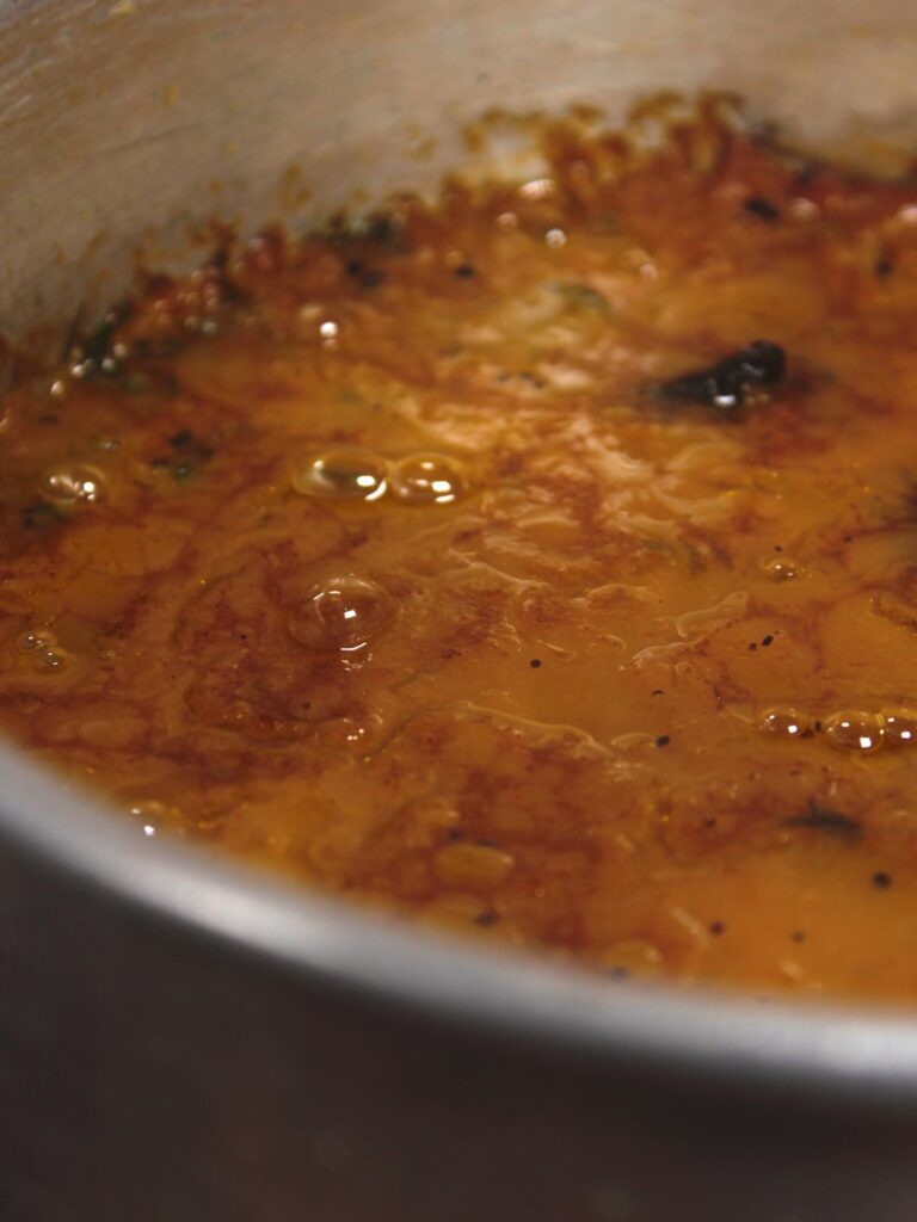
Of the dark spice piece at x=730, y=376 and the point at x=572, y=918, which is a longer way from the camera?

The more distant is the dark spice piece at x=730, y=376.

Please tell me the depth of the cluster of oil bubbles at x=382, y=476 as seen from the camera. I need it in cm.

Depth: 37.4 cm.

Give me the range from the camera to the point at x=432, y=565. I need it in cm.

The depth is 35.8 cm.

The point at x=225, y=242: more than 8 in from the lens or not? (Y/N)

Y.

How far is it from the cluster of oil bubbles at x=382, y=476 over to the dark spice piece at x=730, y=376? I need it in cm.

It comes to 6.4 cm.

